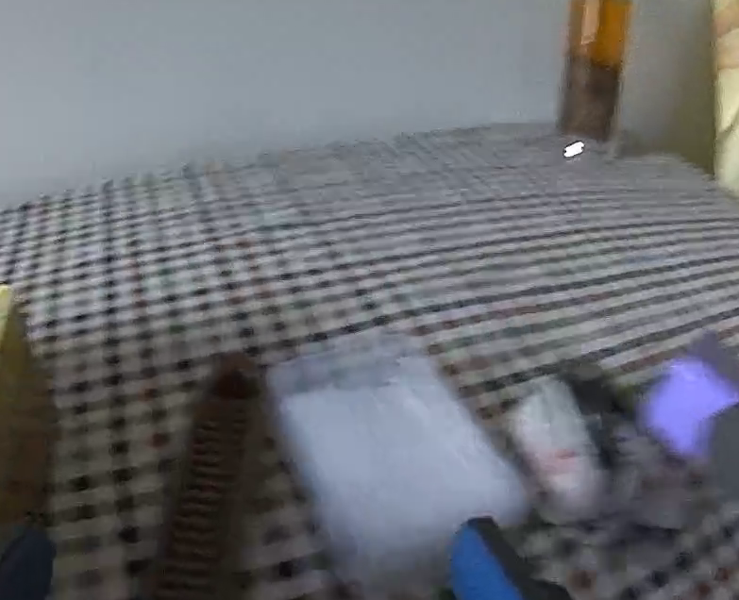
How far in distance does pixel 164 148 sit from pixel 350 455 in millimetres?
294

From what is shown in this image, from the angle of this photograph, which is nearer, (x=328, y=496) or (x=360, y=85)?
(x=328, y=496)

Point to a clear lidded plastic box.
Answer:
(388, 452)

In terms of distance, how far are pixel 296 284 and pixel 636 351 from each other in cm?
16.0

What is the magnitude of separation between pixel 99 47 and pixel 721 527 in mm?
409

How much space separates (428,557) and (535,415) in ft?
0.183

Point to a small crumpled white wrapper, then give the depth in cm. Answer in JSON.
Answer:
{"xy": [558, 452], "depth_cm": 15.5}

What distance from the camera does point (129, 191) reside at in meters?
0.344

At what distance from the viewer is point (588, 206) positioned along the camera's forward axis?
37.3 centimetres

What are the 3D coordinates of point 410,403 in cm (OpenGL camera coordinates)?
(1.3, -3.2, -17.7)

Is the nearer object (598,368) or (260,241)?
(598,368)

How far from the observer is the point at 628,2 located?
15.55 inches

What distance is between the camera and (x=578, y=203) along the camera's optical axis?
1.229 ft

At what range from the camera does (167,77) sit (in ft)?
1.146

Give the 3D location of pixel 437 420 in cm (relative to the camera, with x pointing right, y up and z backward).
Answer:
(2.1, -3.6, -17.2)

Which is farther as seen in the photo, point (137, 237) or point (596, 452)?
point (137, 237)

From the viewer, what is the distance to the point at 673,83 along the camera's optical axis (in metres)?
0.564

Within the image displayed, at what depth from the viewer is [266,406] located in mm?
179

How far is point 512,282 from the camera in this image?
0.281 meters

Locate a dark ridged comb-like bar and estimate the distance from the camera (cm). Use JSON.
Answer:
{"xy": [213, 490], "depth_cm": 15.1}
